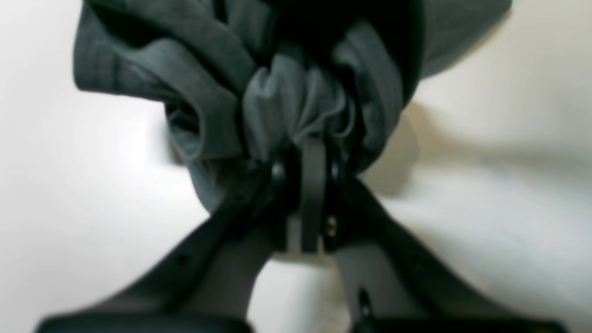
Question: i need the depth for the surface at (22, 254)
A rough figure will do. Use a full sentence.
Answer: Relative to the camera, the surface at (22, 254) sits at a depth of 14 cm.

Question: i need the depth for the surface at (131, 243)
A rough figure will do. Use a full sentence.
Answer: Relative to the camera, the surface at (131, 243) sits at a depth of 14 cm.

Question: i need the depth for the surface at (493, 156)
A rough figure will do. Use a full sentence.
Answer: Relative to the camera, the surface at (493, 156) sits at a depth of 17 cm.

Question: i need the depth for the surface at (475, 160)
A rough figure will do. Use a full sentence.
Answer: Relative to the camera, the surface at (475, 160) sits at a depth of 17 cm.

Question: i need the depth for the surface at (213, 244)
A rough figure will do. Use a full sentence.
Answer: Relative to the camera, the surface at (213, 244) sits at a depth of 6 cm.

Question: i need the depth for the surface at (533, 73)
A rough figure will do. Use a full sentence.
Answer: Relative to the camera, the surface at (533, 73) sits at a depth of 19 cm.

